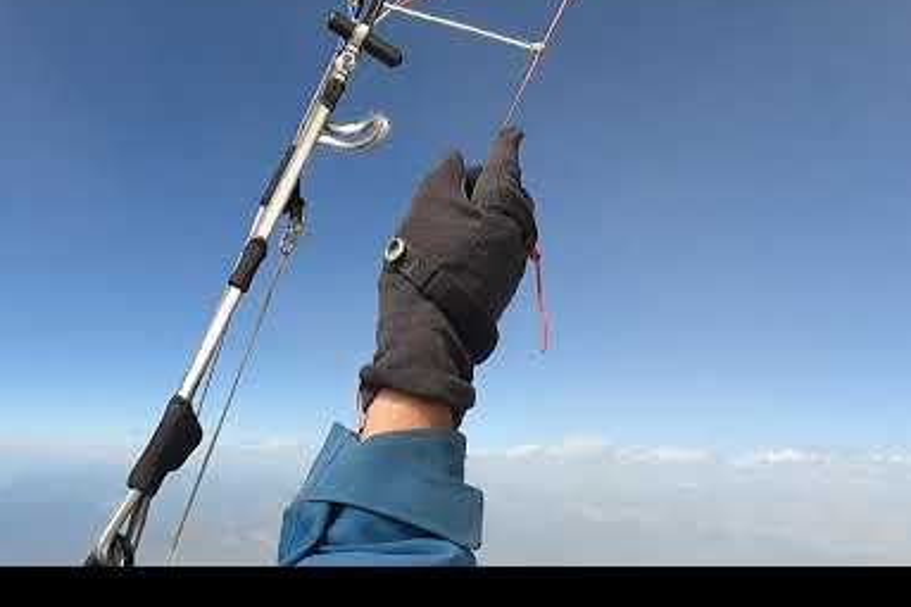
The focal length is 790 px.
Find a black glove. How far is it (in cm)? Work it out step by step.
Location: (453, 277)
Endpoints: (410, 391), (510, 127)
Size in pixels = sqrt((510 - 410)**2 + (391 - 127)**2) = 282 px
Real size ~ 23.5 cm
Distance = focal length * real size / size in pixels = 790 * 23.5 / 282 = 65.8 cm
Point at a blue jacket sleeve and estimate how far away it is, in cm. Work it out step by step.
Location: (384, 503)
Endpoints: (284, 520), (479, 491)
Size in pixels = sqrt((479 - 284)**2 + (520 - 491)**2) = 197 px
Real size ~ 14.0 cm
Distance = focal length * real size / size in pixels = 790 * 14.0 / 197 = 56.1 cm
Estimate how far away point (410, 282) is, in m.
0.65
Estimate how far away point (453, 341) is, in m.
0.64
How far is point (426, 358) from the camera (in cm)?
61.5
